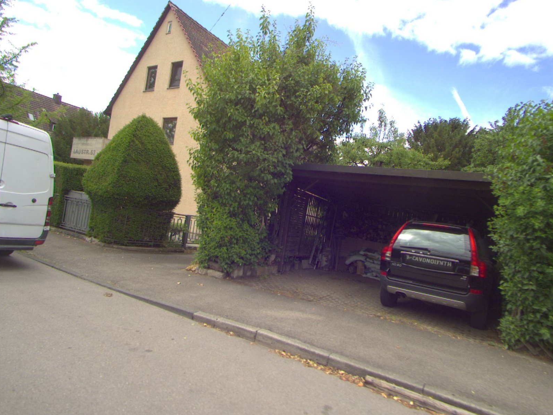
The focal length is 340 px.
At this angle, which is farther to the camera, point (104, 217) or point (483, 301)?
point (104, 217)

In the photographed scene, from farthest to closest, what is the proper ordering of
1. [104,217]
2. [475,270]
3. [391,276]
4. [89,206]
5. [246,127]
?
[89,206] > [104,217] > [246,127] > [391,276] > [475,270]

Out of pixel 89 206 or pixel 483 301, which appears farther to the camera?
pixel 89 206

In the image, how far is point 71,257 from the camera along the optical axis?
26.3 ft

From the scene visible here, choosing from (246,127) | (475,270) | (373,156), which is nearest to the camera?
(475,270)

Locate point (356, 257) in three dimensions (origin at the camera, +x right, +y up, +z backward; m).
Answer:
(2.52, -1.52, -10.68)

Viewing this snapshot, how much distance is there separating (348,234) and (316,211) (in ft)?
5.42

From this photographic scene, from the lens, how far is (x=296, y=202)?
921cm

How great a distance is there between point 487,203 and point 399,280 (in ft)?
9.78

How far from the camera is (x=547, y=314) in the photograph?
14.2ft

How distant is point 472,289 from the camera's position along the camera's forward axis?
512 cm

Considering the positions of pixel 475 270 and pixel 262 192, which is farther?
pixel 262 192

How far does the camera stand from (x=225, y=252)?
7.16 m

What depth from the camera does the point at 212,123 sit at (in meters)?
7.12

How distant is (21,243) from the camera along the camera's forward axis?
636 cm

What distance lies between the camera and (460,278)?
540 centimetres

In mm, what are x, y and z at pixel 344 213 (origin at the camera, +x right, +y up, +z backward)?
(2388, -206, -11977)

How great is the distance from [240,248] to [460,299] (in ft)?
14.1

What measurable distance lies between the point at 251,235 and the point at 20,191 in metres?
4.38

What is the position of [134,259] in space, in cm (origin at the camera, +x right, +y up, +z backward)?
(-350, -125, -849)

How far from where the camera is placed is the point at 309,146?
881cm

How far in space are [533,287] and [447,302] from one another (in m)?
1.33

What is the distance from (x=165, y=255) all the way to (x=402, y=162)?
8389mm
